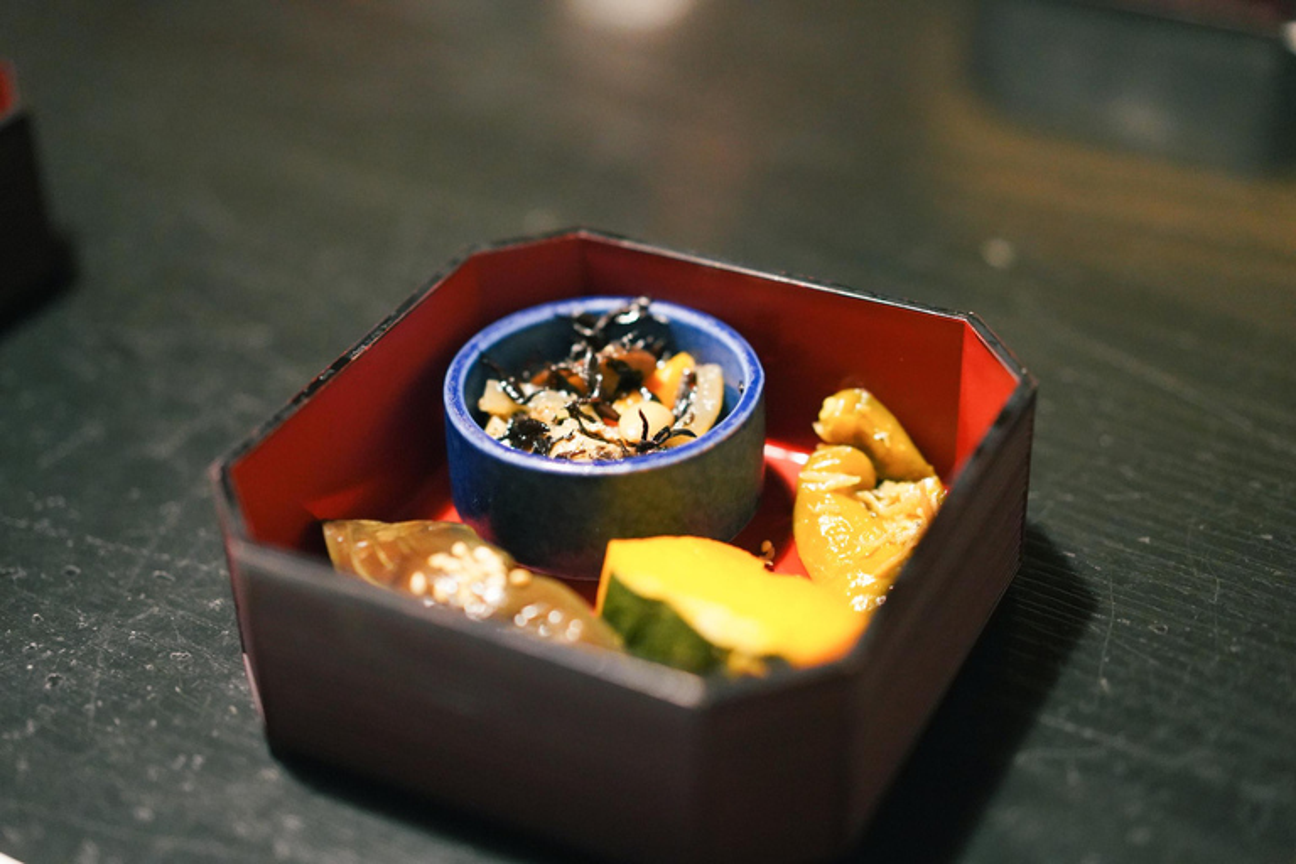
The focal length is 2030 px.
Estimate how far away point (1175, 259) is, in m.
0.50
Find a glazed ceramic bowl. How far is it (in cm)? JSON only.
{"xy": [603, 490], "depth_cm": 35.0}
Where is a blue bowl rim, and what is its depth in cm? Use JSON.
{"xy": [618, 464], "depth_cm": 34.9}
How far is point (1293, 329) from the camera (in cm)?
46.3
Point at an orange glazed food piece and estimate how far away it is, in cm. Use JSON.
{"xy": [716, 608], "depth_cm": 32.2}
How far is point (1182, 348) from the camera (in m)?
0.46
